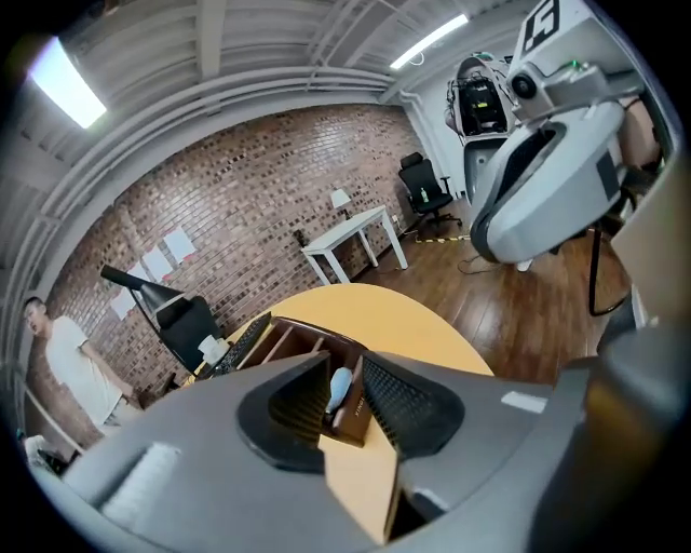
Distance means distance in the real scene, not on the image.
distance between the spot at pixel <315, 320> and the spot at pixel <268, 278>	1.4 meters
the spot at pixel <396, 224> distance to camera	2.6 meters
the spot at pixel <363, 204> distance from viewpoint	2.2 meters
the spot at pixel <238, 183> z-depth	1.3 meters
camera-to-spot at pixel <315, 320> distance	0.4 meters
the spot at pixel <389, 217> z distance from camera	2.5 meters
